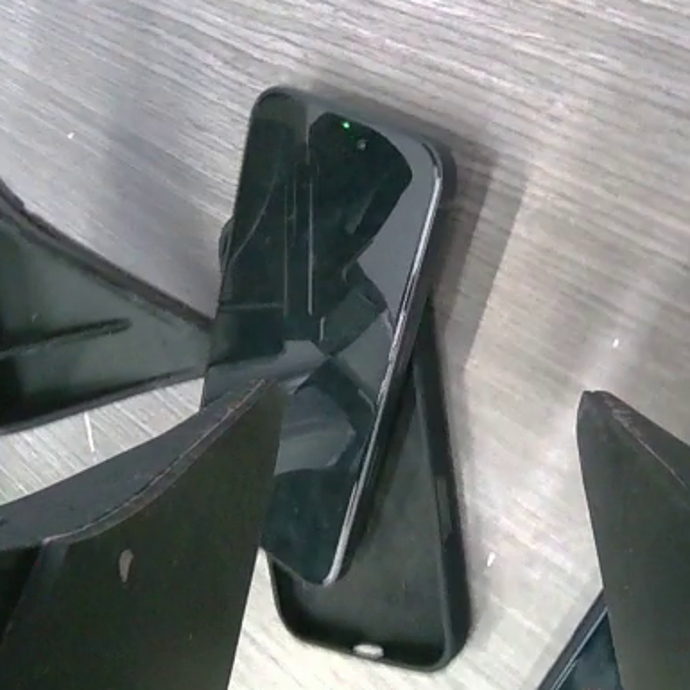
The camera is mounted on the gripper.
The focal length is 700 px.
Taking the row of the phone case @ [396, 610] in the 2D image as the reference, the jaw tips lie above it.
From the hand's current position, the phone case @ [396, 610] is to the left.
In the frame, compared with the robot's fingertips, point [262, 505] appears lower.
